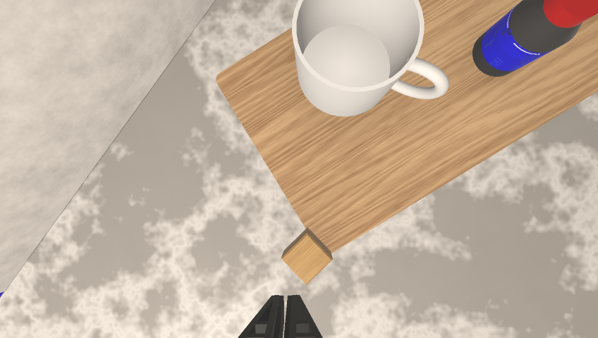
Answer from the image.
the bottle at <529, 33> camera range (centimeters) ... 21.6
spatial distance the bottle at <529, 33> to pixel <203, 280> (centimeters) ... 33.3
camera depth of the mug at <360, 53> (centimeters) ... 28.2
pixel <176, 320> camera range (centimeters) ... 28.6
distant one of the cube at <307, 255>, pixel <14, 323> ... pixel <14, 323>
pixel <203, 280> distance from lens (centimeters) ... 28.6
